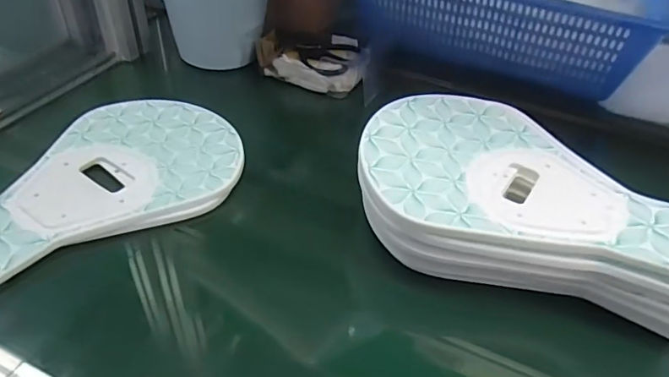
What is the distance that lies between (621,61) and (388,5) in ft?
0.889

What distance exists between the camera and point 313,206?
93.3cm

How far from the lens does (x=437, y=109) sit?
0.436 m

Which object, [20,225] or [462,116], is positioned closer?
[20,225]

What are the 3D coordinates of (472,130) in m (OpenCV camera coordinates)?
(0.118, -0.049, 0.423)

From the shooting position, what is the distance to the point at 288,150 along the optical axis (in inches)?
27.92

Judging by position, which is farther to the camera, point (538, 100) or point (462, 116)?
point (538, 100)

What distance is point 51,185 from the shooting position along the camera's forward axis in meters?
0.412

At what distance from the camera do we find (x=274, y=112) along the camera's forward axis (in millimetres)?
650

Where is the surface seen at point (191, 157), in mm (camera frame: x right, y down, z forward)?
(-131, -28, 454)

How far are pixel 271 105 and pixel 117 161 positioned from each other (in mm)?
242

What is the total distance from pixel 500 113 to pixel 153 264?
2.287ft

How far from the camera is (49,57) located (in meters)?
0.573

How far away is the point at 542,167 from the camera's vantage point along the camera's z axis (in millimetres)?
396

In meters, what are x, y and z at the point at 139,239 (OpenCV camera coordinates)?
(-0.336, 0.088, 0.856)

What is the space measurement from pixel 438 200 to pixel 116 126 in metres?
0.319

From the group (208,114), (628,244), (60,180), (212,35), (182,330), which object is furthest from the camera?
(182,330)

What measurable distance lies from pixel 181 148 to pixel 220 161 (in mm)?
44

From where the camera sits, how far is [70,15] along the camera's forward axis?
1.936 feet

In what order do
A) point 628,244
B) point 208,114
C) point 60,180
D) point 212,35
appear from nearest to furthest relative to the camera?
point 628,244 → point 60,180 → point 208,114 → point 212,35

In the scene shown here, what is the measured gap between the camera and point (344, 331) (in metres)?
0.650

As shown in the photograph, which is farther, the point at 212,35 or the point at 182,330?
the point at 182,330

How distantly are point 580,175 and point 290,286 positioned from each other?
0.615 meters
